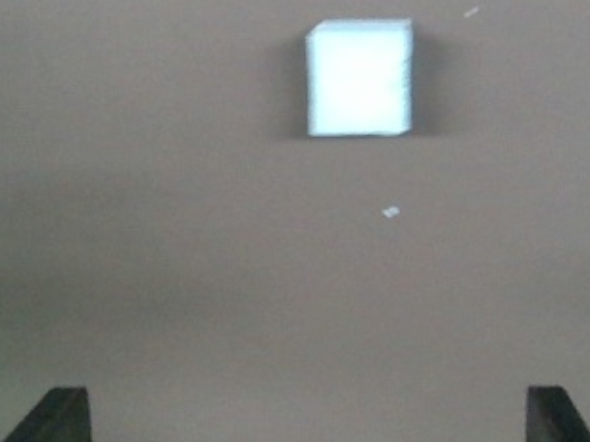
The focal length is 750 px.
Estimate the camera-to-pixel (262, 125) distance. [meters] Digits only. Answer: 0.516
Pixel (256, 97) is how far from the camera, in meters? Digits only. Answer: 0.509
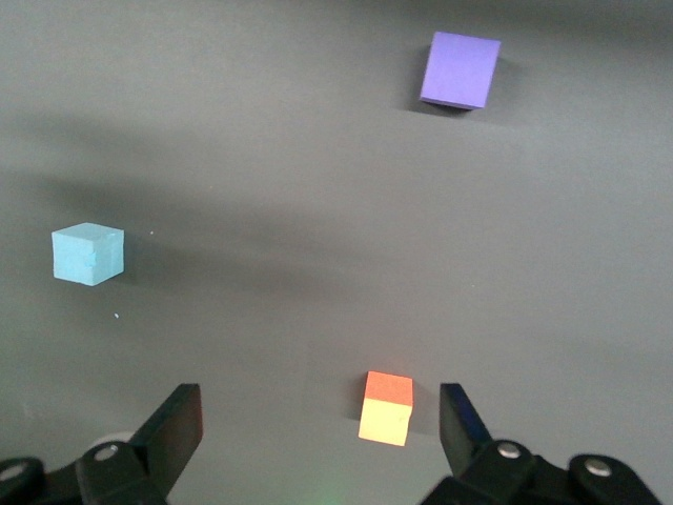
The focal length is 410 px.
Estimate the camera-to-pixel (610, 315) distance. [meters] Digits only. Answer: 0.491
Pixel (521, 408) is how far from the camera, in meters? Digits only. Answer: 0.545
